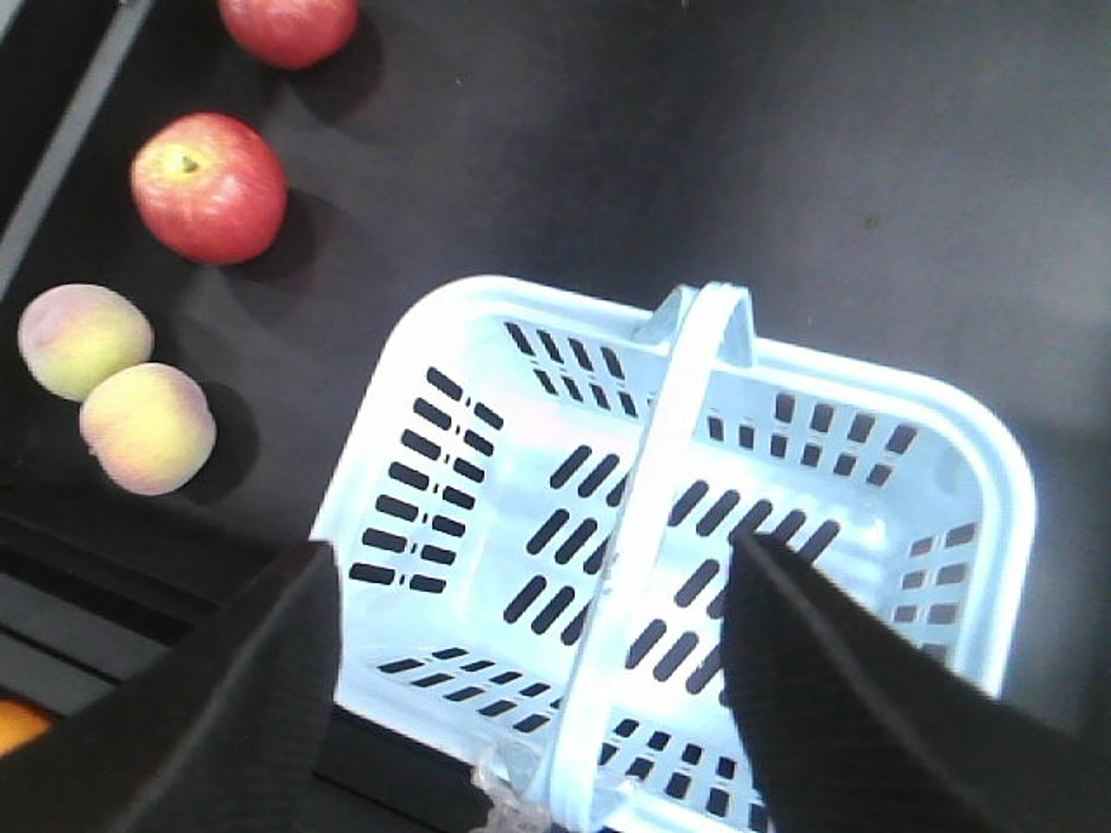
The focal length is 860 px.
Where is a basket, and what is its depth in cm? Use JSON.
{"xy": [558, 455], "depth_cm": 51.0}
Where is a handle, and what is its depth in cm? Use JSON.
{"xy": [716, 321], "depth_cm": 26.0}
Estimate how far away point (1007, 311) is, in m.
0.473
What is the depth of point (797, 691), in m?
0.095
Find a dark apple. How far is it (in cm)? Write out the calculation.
Pixel: (210, 190)
Edge pixels: (161, 240), (263, 139)
Span in the image = sqrt((263 - 161)**2 + (240 - 139)**2) = 144 px
Physical span ~ 9.3 cm
Distance from the camera = focal length * physical span / span in the image = 860 * 9.3 / 144 = 55.5 cm
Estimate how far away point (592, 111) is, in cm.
57.7
